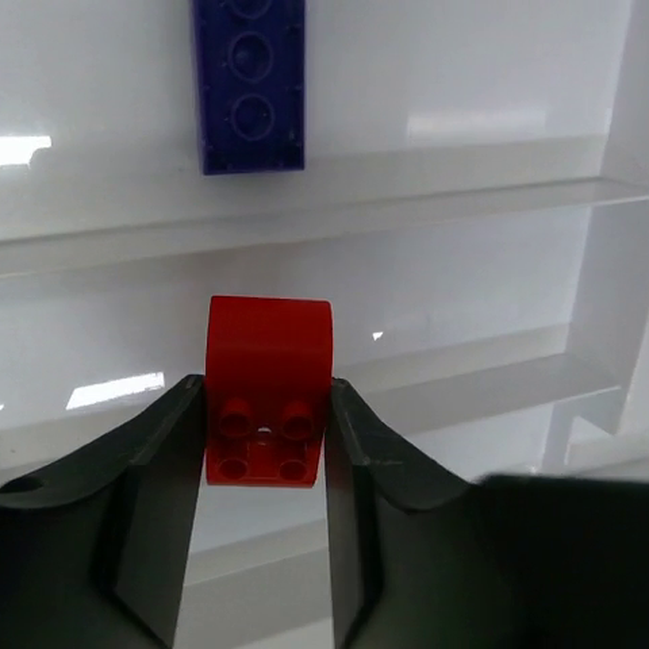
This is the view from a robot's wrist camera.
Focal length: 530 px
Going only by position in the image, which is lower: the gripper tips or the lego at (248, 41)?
the gripper tips
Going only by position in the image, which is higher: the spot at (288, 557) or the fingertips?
the fingertips
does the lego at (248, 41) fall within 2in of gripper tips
no
